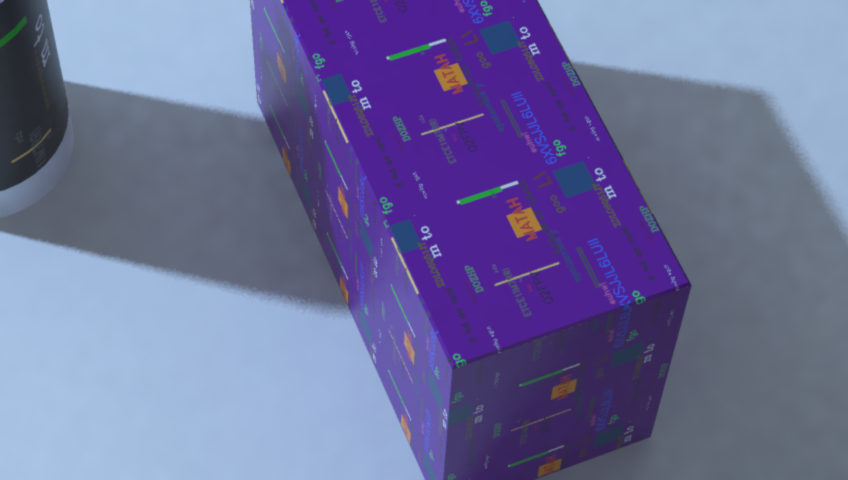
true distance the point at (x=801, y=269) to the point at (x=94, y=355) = 22.7 cm
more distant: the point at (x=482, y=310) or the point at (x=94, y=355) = The point at (x=94, y=355)
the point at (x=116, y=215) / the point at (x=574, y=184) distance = 17.4 cm
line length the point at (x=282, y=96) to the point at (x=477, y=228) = 11.2 cm
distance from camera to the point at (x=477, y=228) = 57.9 cm
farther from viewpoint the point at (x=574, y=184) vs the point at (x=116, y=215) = The point at (x=116, y=215)
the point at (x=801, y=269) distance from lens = 68.5 cm
